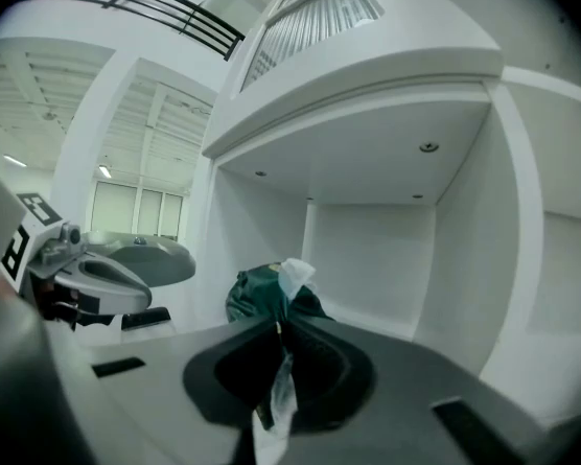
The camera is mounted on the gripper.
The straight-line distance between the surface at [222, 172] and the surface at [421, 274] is 34.7 cm.
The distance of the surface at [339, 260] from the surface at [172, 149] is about 329.2 cm.
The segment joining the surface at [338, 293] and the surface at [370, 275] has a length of 8.0 cm.
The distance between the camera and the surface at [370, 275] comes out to 28.2 cm.
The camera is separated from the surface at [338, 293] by 32.0 cm.
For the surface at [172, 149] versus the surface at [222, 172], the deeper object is the surface at [172, 149].
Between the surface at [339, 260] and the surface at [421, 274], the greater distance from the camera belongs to the surface at [339, 260].
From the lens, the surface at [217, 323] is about 20.4 cm away.
